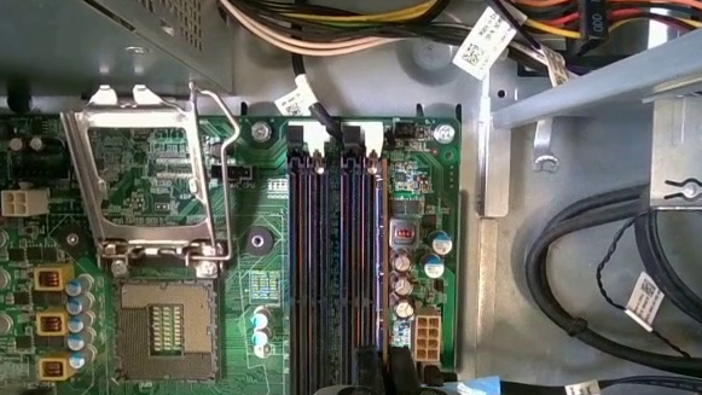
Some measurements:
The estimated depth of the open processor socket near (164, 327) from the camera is 19 centimetres.
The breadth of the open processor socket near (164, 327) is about 4 centimetres.
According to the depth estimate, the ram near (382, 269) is 18 centimetres from the camera.
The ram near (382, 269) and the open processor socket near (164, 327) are 9 centimetres apart.
